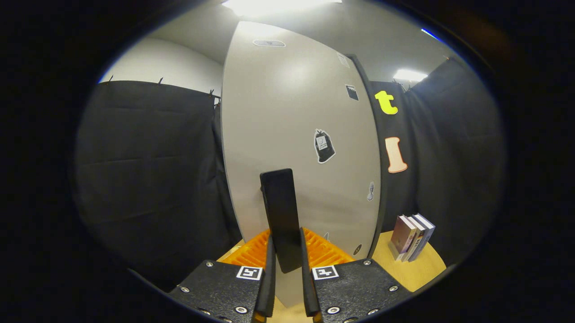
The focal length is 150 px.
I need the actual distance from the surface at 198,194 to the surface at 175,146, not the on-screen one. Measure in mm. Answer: 487
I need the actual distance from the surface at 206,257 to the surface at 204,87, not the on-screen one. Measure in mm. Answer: 2233
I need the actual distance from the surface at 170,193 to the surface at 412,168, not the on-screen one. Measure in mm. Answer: 1723
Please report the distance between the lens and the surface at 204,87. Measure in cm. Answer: 145.2
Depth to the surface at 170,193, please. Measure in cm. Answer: 76.6
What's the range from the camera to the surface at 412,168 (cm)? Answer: 77.6
